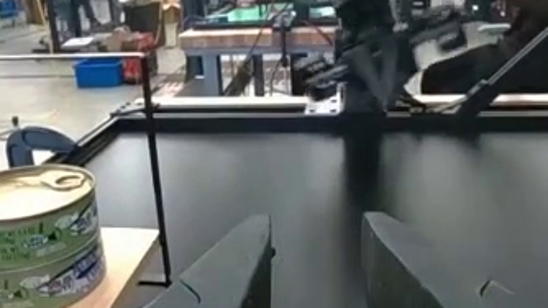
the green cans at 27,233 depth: 0.299 m
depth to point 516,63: 0.690 m
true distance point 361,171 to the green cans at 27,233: 0.390 m
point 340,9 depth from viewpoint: 0.559 m
